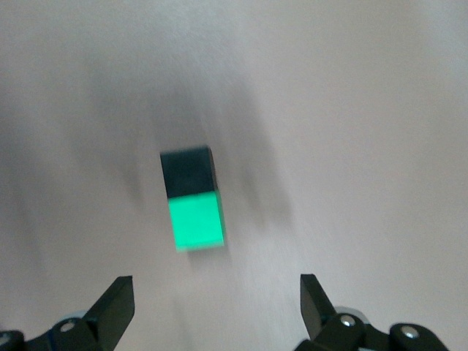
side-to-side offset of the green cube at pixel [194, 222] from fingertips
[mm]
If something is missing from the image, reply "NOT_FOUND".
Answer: 17 millimeters to the left.
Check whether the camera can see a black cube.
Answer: Yes.
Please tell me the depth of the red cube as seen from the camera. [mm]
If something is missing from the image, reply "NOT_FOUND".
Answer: NOT_FOUND
